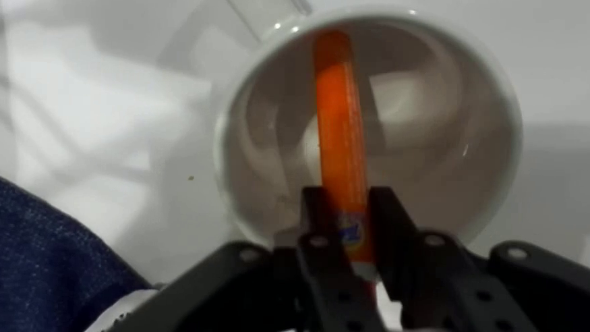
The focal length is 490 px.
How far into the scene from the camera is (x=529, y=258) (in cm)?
12.2

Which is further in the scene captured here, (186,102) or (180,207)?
(180,207)

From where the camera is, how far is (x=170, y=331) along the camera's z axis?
9.2 centimetres

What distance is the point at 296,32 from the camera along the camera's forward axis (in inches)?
5.96

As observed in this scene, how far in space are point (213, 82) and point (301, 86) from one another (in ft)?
0.163

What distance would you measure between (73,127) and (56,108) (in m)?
0.012

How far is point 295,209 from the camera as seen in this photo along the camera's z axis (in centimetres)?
20.8

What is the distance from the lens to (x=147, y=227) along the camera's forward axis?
0.278 m

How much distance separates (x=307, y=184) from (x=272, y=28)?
0.288 feet

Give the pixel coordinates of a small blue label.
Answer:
(350, 234)

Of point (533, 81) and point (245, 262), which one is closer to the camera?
point (245, 262)

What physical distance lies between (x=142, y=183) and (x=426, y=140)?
5.91 inches

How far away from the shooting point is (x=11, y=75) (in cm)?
24.1

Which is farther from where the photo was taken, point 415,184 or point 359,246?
point 415,184

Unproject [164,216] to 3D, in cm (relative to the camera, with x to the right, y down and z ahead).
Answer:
(-7.4, 2.8, 27.4)

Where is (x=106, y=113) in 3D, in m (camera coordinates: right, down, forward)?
(-0.098, -0.027, 0.249)

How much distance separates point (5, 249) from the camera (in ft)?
0.868

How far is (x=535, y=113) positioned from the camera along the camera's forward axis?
24.8 cm
